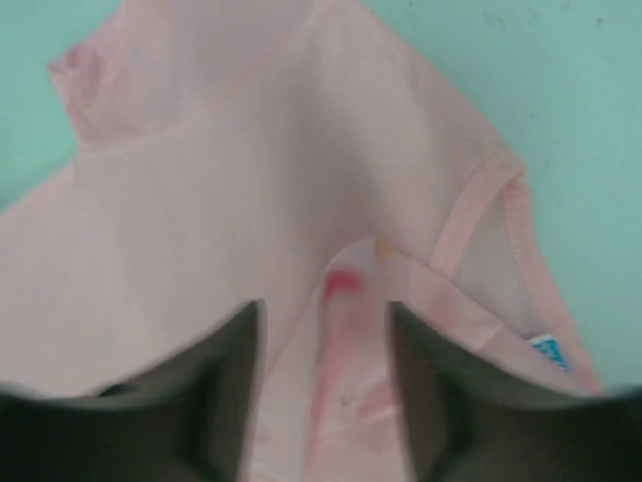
**Question:** In this picture, the pink fabric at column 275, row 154 is left of the gripper or right?
**Answer:** Left

**Question:** how far forward along the tool axis is the pink fabric relative to the finger tips
Answer in centimeters.
**Answer:** Around 11.6 cm

